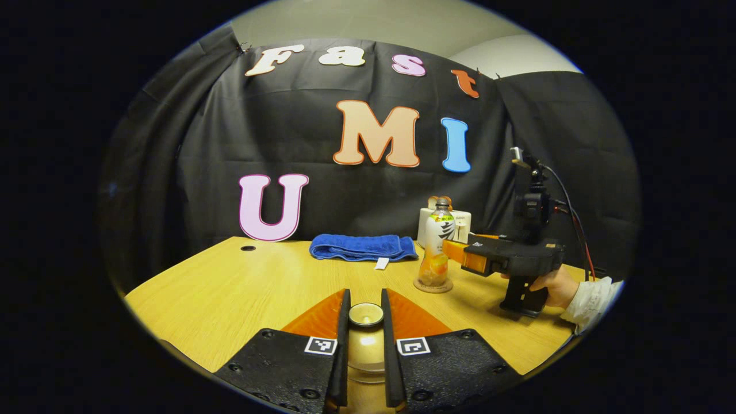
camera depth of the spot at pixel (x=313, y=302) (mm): 282
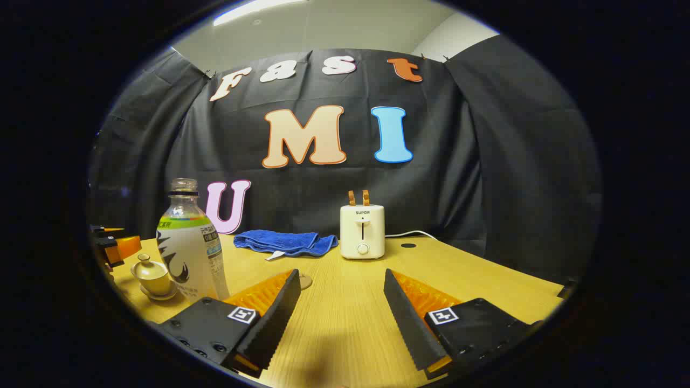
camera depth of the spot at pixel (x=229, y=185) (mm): 751
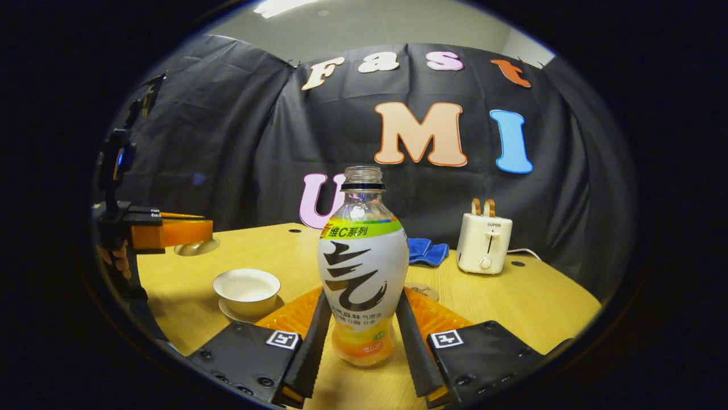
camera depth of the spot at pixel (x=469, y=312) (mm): 227
